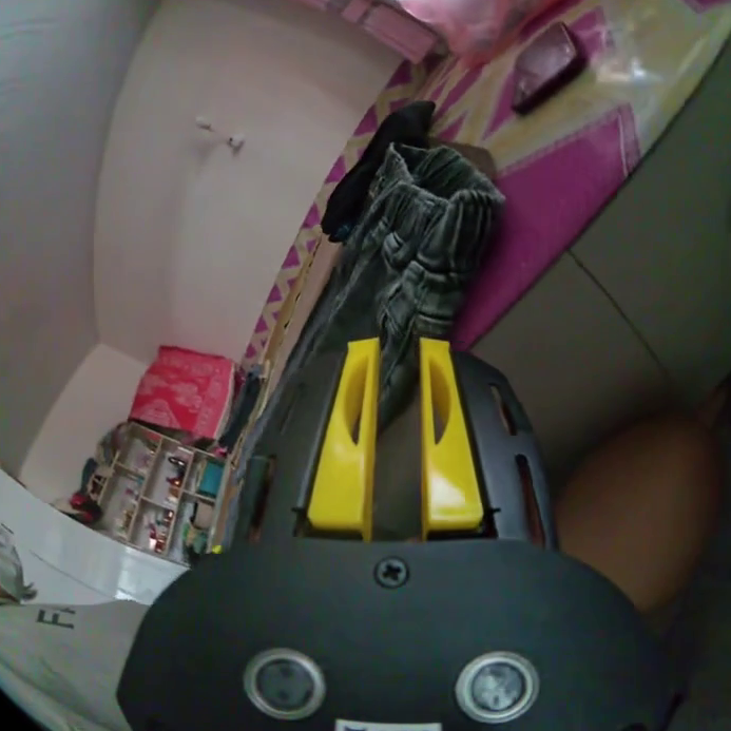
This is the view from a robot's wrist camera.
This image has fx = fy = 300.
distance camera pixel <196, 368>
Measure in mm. around 3199 millimeters
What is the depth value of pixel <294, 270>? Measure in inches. around 97.7 inches
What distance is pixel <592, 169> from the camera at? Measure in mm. around 163 millimeters
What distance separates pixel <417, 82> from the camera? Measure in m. around 1.405 meters
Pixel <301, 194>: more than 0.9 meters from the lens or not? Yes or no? yes
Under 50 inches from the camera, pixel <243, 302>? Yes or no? no
